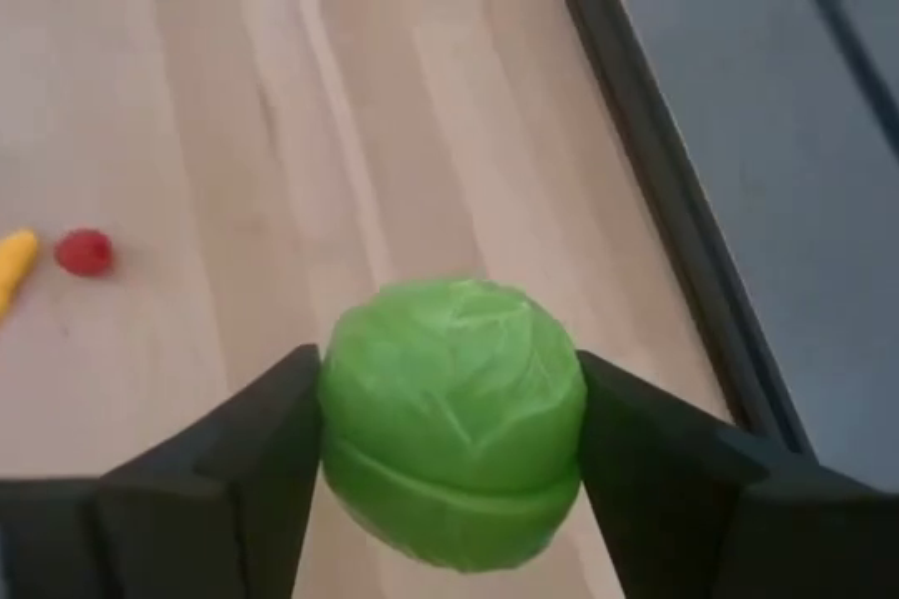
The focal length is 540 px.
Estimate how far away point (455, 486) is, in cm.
8.4
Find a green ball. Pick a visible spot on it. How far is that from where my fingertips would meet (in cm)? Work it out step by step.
Where the fingertips would meet: pixel (443, 386), depth: about 10.9 cm
Green ball: pixel (453, 383), depth: about 8.4 cm
Ahead = object depth - fingertip depth = 8.4 - 10.9 = -2.5 cm
Right of the fingertips: about -0.1 cm
Down from the fingertips: about -0.5 cm
Total distance = sqrt(ahead^2 + right^2 + down^2) = sqrt((-2.5)^2 + (-0.1)^2 + (-0.5)^2) = 2.6 cm
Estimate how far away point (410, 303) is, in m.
0.095
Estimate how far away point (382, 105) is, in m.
0.301
